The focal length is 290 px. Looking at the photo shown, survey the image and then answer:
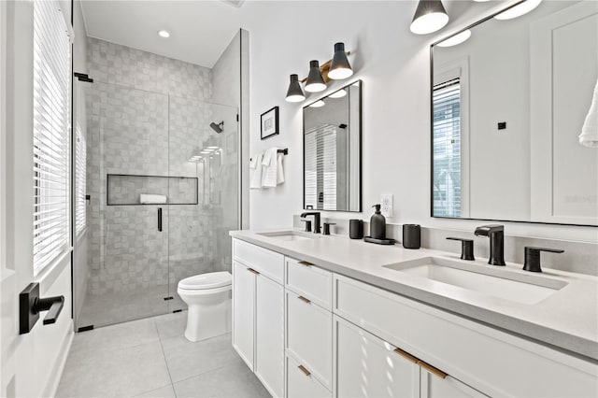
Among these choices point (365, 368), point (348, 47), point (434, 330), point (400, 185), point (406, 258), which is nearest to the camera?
point (434, 330)

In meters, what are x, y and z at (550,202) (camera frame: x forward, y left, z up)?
(0.98, -0.86, -0.01)

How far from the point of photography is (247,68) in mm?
3178

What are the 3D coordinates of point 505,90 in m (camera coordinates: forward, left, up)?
(1.09, -0.78, 0.41)

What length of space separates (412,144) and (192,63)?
357 cm

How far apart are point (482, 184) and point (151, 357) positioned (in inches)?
92.0

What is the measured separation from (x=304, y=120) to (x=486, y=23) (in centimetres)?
130

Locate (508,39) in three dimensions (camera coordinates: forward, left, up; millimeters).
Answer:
(1077, -785, 596)

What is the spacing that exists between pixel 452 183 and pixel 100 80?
3888mm

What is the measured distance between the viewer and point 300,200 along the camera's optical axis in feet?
7.58

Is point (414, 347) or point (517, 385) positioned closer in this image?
point (517, 385)

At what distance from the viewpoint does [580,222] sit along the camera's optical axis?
909 millimetres

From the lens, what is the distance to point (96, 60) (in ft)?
11.0

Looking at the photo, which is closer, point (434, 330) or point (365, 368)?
point (434, 330)

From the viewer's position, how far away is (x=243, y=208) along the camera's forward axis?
3.22 meters

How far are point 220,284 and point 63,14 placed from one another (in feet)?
6.80

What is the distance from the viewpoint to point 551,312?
23.3 inches

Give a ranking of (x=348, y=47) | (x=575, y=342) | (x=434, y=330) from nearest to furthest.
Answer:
(x=575, y=342) → (x=434, y=330) → (x=348, y=47)

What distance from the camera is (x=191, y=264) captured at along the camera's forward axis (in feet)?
10.3

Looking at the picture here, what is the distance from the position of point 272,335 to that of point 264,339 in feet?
0.34

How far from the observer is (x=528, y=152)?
103 centimetres

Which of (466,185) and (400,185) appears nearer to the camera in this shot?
(466,185)

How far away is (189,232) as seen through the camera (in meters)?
3.15
